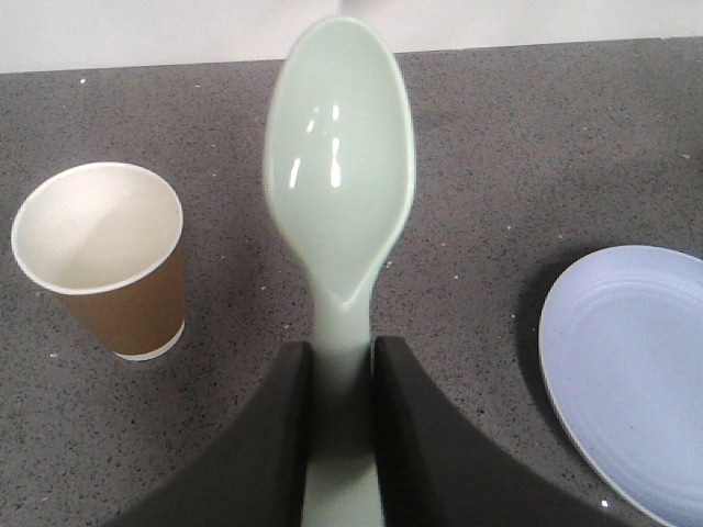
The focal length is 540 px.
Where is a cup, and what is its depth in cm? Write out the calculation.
Location: (104, 258)
Edges: (43, 182), (185, 307)
Span in the image = √((185 − 43)² + (307 − 182)²) = 189 px
Real span ≈ 11.7 cm
Distance from the camera = focal length × real span / span in the image = 540 × 11.7 / 189 = 33.4 cm
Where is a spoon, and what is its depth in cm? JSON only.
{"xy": [339, 187], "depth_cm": 12.1}
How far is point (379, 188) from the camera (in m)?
0.121
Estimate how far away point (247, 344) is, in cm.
40.6
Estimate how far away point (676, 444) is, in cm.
39.0
